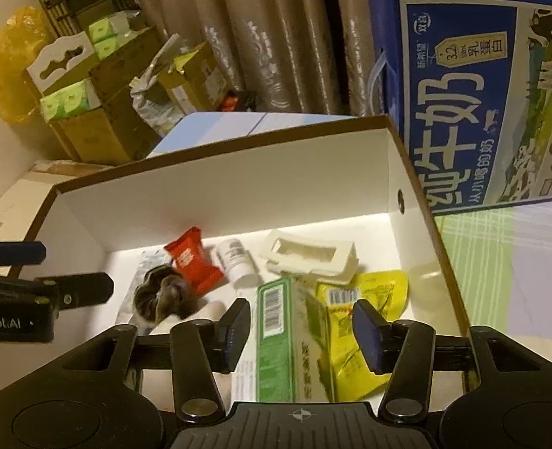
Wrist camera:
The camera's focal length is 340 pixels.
> Using depth, how far is pixel column 197, row 47 from pixel column 273, row 232?
About 89.9 cm
> Is it pixel column 273, row 232 or pixel column 28, row 255 that's closer to the camera?
Pixel column 28, row 255
> distance camera pixel column 346, row 15
About 111.5 cm
> the depth at pixel column 363, row 189?
About 31.8 cm
> Camera-wise, pixel column 141, row 273 or pixel column 440, row 86, which is closer?
Pixel column 440, row 86
> Estimate the camera's range to pixel column 197, row 47.
About 97.9 cm
